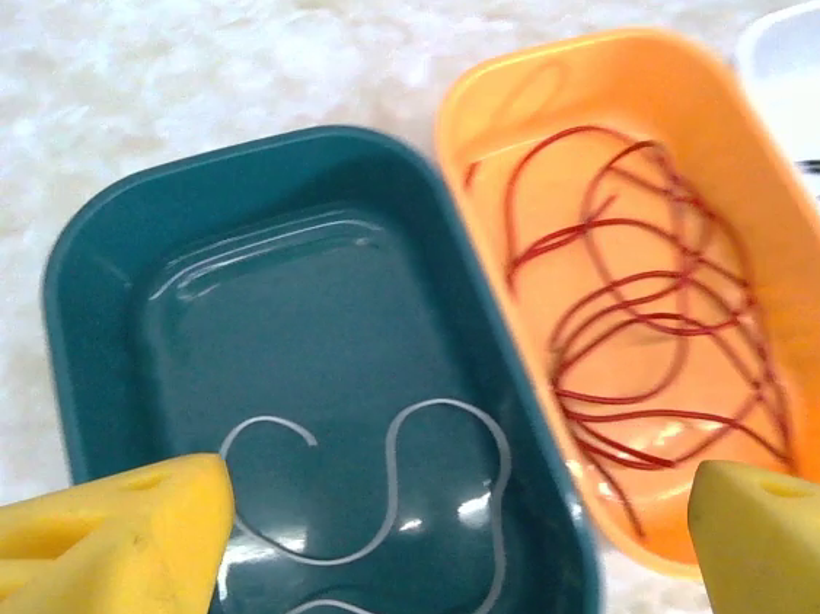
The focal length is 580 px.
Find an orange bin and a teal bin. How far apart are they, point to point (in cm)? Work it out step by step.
Orange bin: pixel (495, 85), depth ≈ 28.6 cm
Teal bin: pixel (88, 258), depth ≈ 22.9 cm
Offset in the image plane ≈ 19.0 cm
Depth offset = 28.6 − 22.9 = 5.7 cm
Distance = √(offset in the image plane² + depth offset²) = √(19.0² + 5.7²) = 19.8 cm
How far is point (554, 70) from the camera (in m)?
0.296
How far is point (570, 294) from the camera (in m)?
0.308
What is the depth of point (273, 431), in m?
0.267
